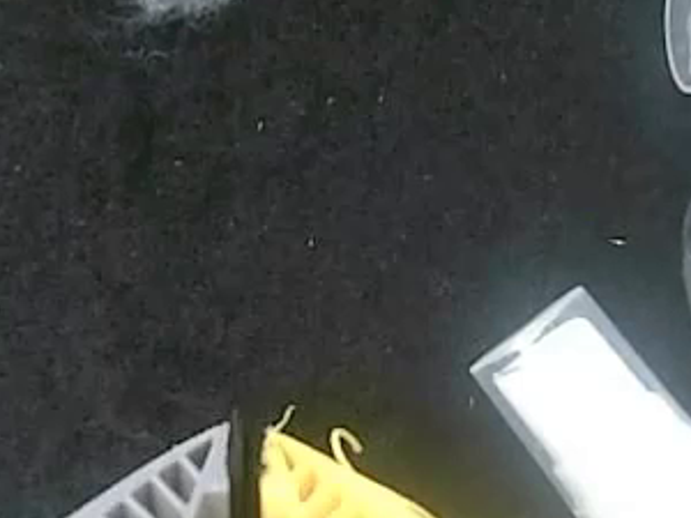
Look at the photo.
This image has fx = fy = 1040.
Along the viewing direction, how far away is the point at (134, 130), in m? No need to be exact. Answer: approx. 0.14 m
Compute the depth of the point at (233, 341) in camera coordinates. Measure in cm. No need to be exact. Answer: approx. 14 cm
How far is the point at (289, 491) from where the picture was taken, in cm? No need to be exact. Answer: approx. 12 cm
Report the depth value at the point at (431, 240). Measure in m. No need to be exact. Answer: approx. 0.14 m
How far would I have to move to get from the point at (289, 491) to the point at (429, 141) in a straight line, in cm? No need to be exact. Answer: approx. 5 cm
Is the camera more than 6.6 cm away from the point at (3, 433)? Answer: yes
